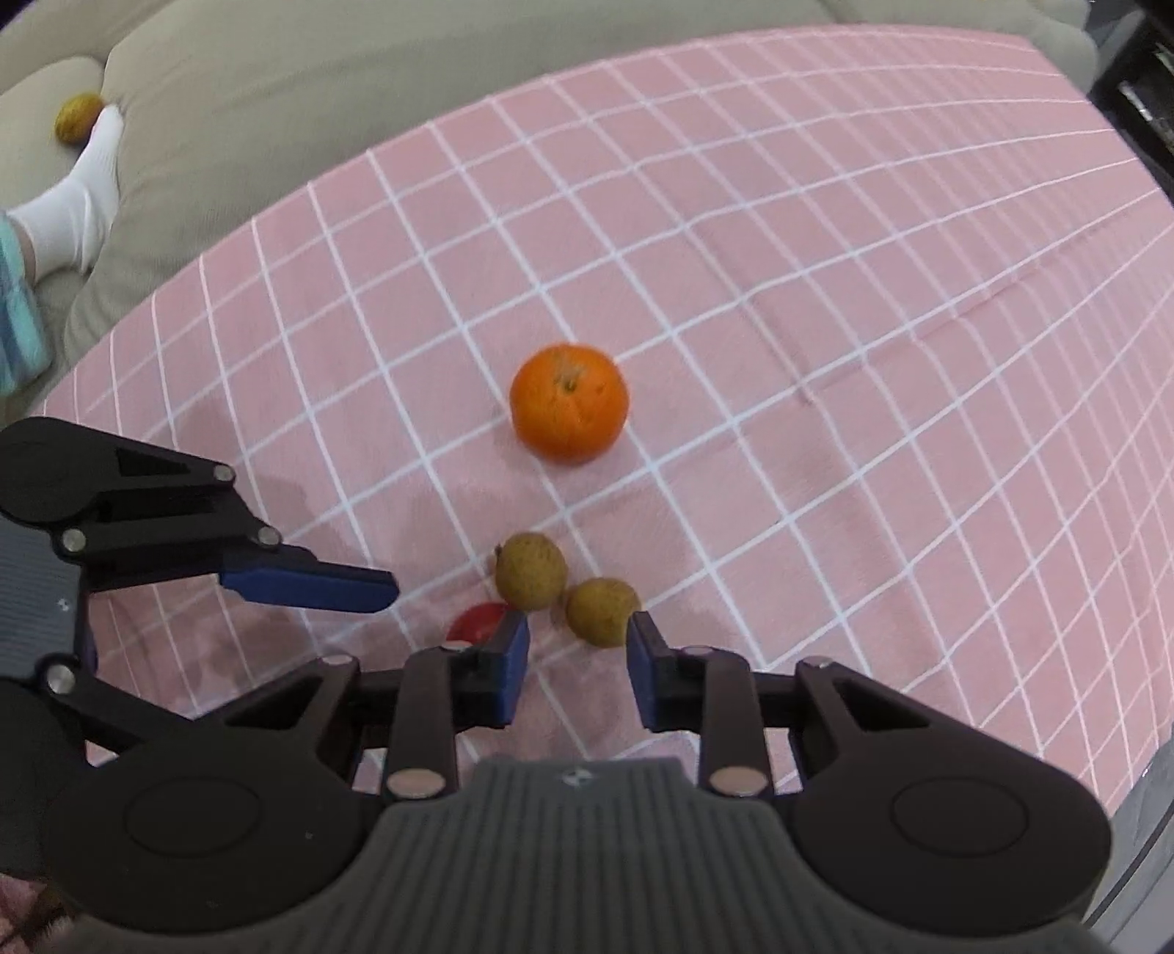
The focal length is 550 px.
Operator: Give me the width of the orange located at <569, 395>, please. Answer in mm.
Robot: 42 millimetres.
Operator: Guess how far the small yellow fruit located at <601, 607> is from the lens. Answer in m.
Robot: 0.185 metres.
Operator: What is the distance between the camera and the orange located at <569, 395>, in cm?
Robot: 18.5 centimetres.
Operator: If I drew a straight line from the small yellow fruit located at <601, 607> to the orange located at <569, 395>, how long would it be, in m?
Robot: 0.073 metres.
